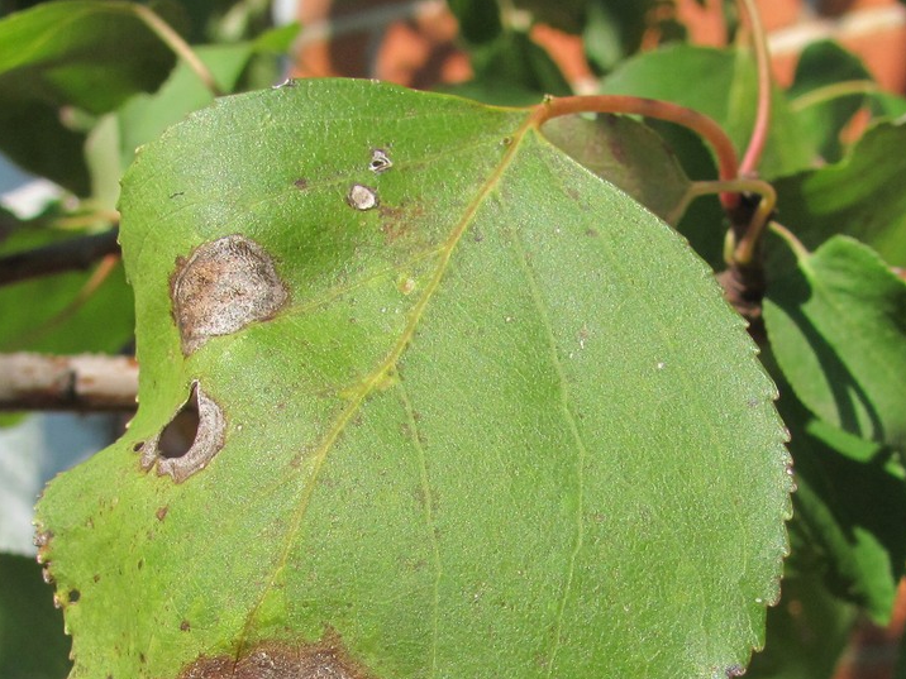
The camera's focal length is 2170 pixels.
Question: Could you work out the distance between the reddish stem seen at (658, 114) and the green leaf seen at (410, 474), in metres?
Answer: 0.042 m

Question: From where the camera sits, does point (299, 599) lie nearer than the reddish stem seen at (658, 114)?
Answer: yep

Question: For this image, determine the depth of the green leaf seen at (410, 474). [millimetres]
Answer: 147 mm

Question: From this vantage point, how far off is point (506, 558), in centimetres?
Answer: 14.7 cm

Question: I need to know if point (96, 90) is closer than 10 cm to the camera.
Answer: nope

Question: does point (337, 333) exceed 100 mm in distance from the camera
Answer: yep

